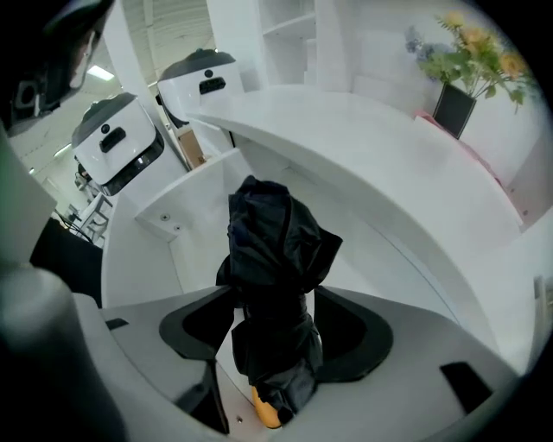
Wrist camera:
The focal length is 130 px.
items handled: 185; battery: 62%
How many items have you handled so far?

185 items

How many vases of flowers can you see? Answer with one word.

One

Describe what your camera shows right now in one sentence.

A bundled black fabric item is between the gripper's jaws in front of a curved white counter, with a vase of flowers at the right and two white and grey machines at the left.

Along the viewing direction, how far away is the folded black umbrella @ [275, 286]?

9 centimetres

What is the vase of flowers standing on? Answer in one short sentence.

The vase is standing on the white curved counter.

